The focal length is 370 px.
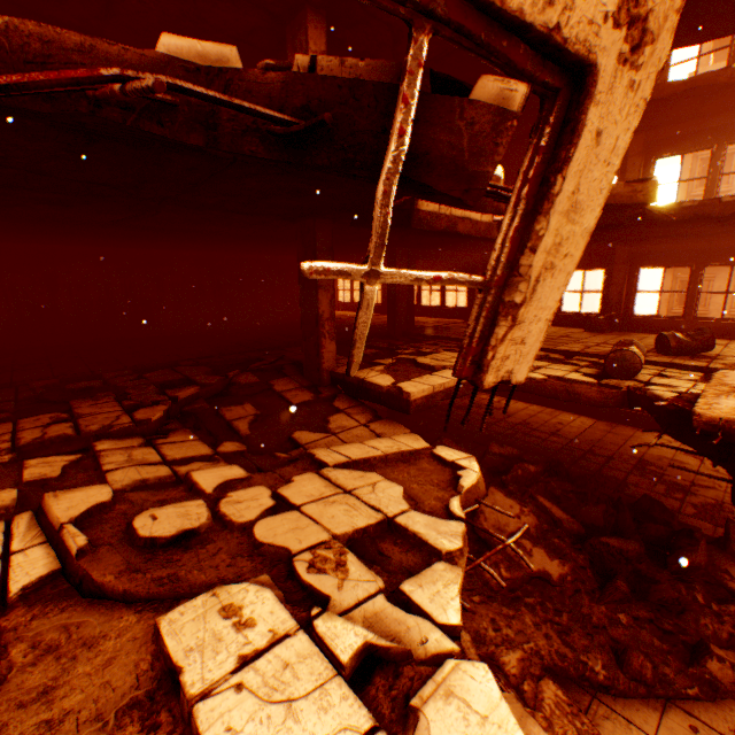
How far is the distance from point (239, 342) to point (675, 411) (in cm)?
942

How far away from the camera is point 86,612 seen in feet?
6.54

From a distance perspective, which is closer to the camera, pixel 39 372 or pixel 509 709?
pixel 509 709

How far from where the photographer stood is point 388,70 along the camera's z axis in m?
1.24

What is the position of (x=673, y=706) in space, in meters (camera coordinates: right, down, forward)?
(3.36, 3.73, 4.04)

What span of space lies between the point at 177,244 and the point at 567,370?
9885mm

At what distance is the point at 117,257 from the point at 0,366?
4.66 m

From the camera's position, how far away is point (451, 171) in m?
1.30

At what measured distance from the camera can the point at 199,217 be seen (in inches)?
248

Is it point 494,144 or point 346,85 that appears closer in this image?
point 494,144

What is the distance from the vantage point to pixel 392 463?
464cm

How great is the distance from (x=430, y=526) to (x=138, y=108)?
3171 mm

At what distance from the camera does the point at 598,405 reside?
19.7ft

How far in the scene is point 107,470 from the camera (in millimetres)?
3541

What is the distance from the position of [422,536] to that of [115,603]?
78.4 inches

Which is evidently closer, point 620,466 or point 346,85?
point 346,85

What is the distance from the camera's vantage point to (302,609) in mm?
1990

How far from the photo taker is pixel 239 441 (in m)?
5.10

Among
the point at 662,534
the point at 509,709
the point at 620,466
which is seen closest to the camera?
the point at 509,709

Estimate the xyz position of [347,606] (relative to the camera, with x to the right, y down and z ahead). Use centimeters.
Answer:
(-11, 134, 205)

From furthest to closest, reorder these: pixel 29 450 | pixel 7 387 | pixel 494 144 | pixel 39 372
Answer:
pixel 39 372, pixel 7 387, pixel 29 450, pixel 494 144

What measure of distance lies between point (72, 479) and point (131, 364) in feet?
15.8

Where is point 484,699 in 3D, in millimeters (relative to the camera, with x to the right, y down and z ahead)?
(475, 1354, 1497)
